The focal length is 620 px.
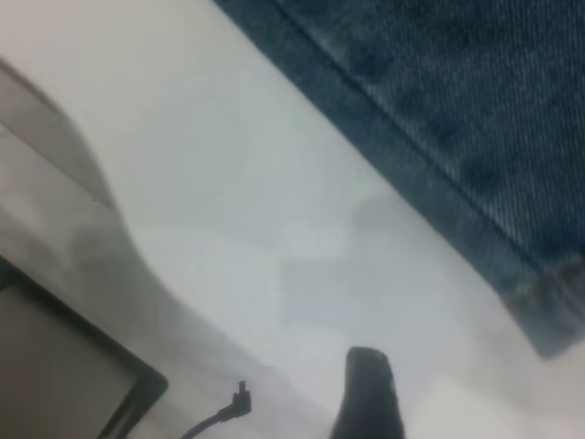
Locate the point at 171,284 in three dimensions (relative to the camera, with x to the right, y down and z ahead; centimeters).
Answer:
(-3.7, 2.0, 19.3)

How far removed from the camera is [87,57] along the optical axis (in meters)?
0.17

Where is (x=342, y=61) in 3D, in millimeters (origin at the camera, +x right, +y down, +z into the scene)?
(12, -39, 157)

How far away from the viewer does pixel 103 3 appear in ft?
0.55

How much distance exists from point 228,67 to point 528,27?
0.07 metres

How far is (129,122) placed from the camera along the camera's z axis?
17.8 centimetres

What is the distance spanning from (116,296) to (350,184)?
0.940 ft

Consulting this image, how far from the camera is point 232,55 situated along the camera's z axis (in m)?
0.17

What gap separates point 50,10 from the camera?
0.17m

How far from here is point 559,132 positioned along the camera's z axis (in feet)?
0.50

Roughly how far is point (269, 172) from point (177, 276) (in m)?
0.04

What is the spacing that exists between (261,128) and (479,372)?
94mm

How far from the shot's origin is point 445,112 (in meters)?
0.15

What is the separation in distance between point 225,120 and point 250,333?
0.07 metres

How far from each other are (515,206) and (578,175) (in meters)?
0.02

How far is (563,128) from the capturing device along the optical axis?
15.2 cm

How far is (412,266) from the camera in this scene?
175 millimetres

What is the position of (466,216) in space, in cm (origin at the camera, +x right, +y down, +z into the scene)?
(4.5, -0.1, 16.4)
